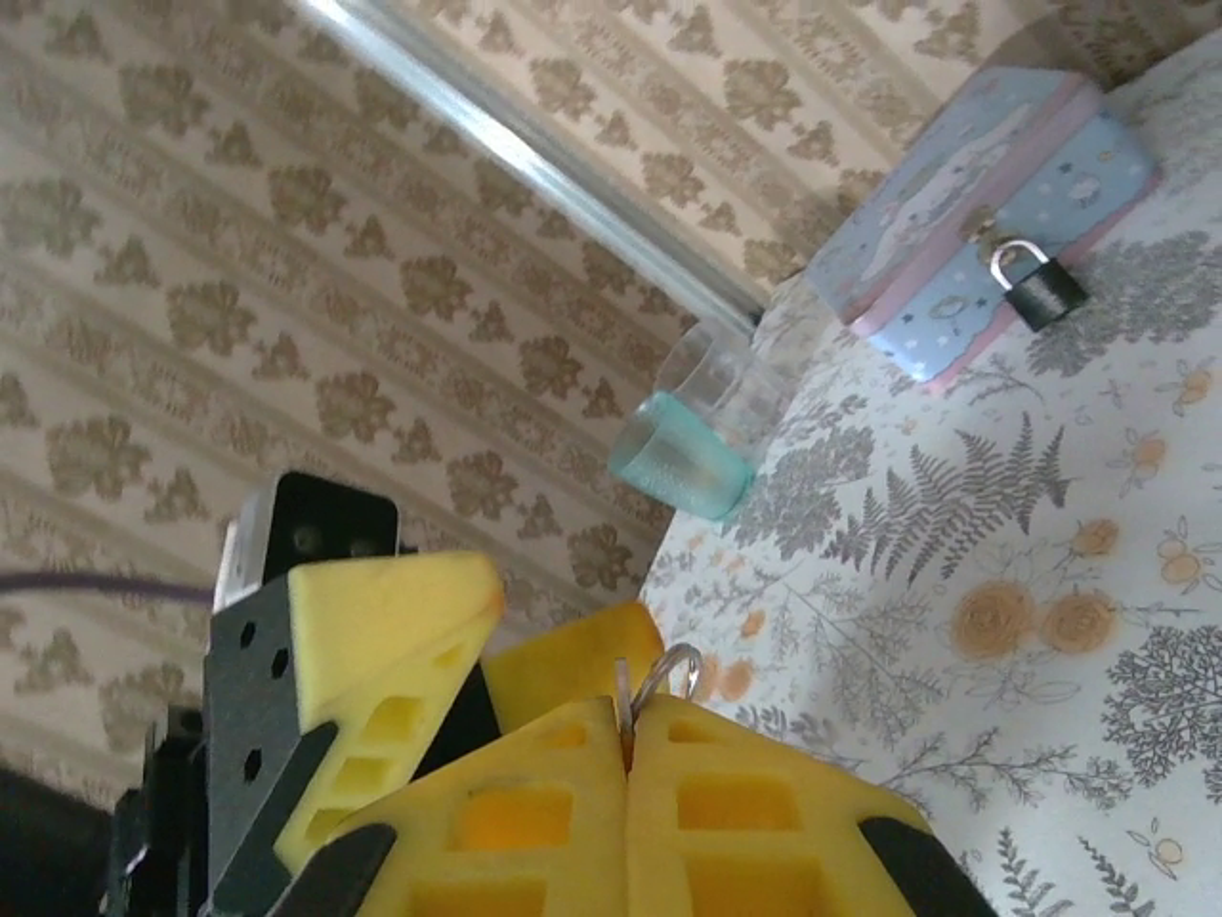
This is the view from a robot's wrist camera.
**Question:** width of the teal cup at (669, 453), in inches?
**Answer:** Something like 3 in.

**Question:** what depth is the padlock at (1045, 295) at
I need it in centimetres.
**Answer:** 40 cm or so.

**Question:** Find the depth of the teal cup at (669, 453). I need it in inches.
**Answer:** 22 in.

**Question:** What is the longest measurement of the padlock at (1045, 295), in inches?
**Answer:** It measures roughly 2 in.

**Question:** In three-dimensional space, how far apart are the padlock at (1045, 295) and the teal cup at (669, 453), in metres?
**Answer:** It's about 0.26 m.

